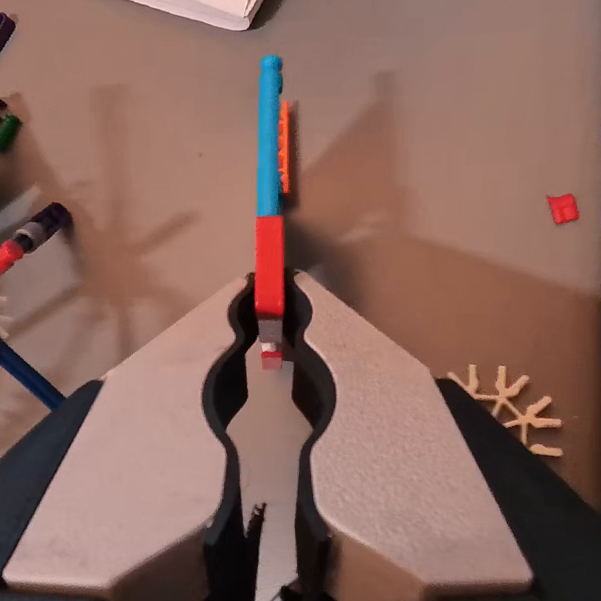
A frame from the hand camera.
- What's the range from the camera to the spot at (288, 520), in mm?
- 165 millimetres
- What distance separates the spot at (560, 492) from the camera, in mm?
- 75 millimetres
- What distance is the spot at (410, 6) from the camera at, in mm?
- 201 millimetres
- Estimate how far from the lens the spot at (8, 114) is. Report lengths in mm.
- 245 millimetres
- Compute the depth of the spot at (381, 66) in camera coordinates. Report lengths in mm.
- 198 millimetres
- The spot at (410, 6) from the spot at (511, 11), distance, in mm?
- 34 millimetres
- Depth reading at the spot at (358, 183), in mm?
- 189 millimetres
